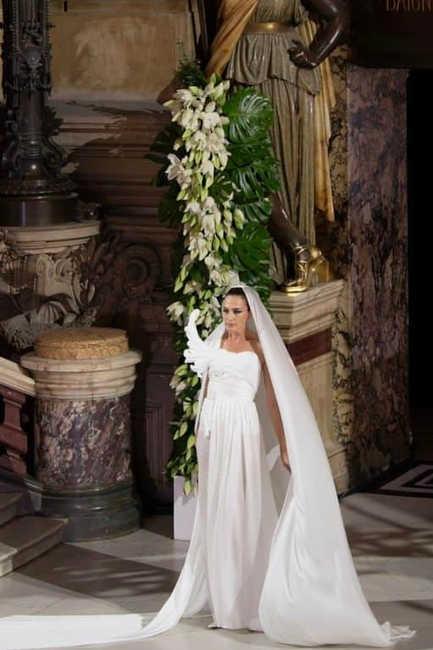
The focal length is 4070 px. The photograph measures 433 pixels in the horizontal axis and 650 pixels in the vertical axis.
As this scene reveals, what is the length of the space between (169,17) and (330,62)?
3.01 feet

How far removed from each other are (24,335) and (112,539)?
154 cm

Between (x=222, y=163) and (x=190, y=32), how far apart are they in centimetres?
224

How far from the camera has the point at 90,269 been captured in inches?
878

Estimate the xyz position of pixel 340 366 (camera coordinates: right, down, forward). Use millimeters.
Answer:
(697, 234, 22930)

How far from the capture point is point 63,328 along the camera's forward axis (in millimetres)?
21839

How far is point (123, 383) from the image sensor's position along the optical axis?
21.2 metres

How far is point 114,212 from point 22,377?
5.51 feet

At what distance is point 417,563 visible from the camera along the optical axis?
20335 millimetres

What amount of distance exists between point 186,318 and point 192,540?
240 cm

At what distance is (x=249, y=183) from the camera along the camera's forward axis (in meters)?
20.7

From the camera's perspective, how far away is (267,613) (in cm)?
1783

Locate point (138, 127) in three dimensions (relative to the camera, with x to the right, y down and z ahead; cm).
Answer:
(-43, -108, 2222)

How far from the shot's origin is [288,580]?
1781 cm

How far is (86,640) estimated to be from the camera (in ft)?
58.8

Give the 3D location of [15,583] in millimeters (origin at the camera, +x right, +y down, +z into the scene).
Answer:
(-967, 1244, 19638)

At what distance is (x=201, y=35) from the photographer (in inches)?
843

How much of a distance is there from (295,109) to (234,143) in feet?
3.27
